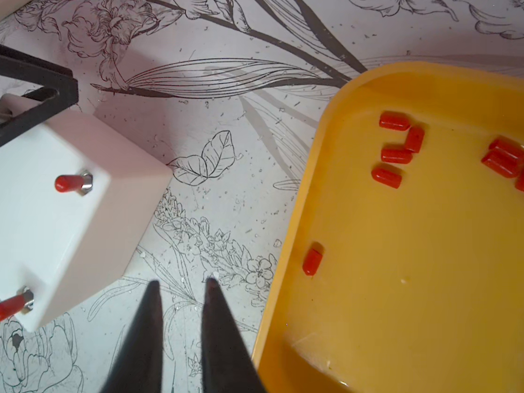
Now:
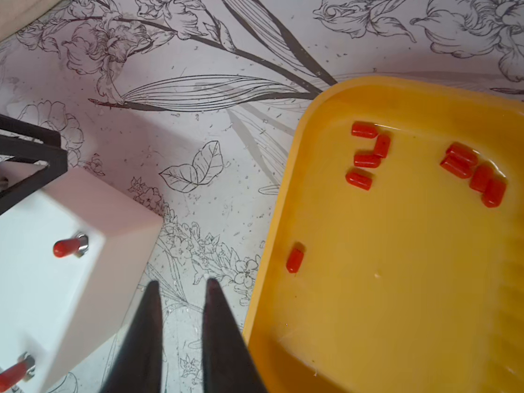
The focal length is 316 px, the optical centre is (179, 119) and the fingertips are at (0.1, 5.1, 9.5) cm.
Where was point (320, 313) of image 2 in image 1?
[339, 318]
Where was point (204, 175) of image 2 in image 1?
[214, 168]
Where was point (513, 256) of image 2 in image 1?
out of view
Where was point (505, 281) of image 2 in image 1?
out of view
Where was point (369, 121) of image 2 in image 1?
[400, 111]
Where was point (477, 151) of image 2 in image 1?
out of view
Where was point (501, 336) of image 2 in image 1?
out of view
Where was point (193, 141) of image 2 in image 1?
[203, 131]
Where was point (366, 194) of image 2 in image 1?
[394, 192]
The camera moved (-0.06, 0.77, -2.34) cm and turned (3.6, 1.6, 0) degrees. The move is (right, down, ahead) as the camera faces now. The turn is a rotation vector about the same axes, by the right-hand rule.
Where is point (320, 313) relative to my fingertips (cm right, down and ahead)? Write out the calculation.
Same point in image 1: (339, 318)
Lens distortion: small
With the camera's turn undone = (339, 318) rotated by (-3.6, -1.6, 0) degrees = (335, 344)
Shift in y = 344 - 313 = 31 px
Pixels from centre = 344 - 119 = 225 px
Depth = (focal length * move down - pixels from centre * move ahead) / shift = (316 * 0.77 - 225 * (-2.34)) / 31 = (243.32 - (-526.5)) / 31 = 769.82 / 31 = 24.8 cm
Right of the camera ≈ 11.2 cm
Down from the camera ≈ 14.2 cm
Offset = (right, down, depth) - fingertips = (11.2, 14.2, 24.8) - (0.1, 5.1, 9.5) = (11.1, 9.1, 15.3) cm
Between the fingers? no
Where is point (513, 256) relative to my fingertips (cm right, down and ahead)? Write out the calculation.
Same point in image 1: out of view, so can't triangulate
Depth ≈ 21.3 cm
Right of the camera ≈ 22.6 cm
Down from the camera ≈ 8.6 cm
Offset = (right, down, depth) - fingertips = (22.6, 8.6, 21.3) - (0.1, 5.1, 9.5) = (22.5, 3.5, 11.8) cm
Between the fingers? no
